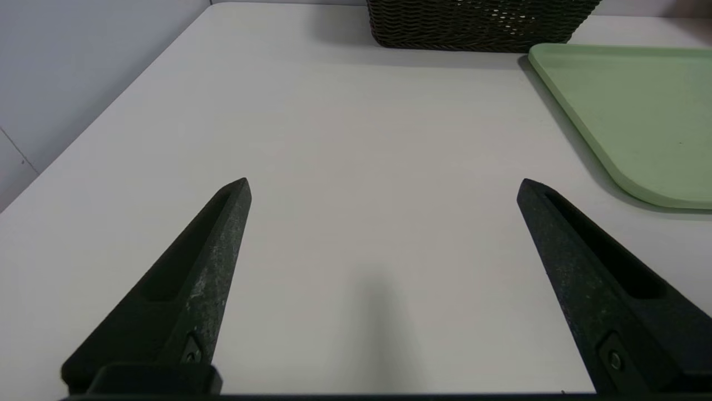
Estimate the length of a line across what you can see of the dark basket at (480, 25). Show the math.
Real span ≈ 23.3 cm
Opposite edges: (371, 26), (578, 26)
Span in pixels = 578 - 371 = 207 px
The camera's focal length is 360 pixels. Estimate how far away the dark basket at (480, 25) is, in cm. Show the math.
Distance = focal length × real span / span in pixels = 360 × 23.3 / 207 = 40.5 cm
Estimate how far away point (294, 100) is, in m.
0.349
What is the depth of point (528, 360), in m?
0.178
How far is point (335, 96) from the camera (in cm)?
35.5
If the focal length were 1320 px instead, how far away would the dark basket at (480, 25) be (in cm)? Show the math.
Distance = focal length × real span / span in pixels = 1320 × 23.3 / 207 = 148.6 cm
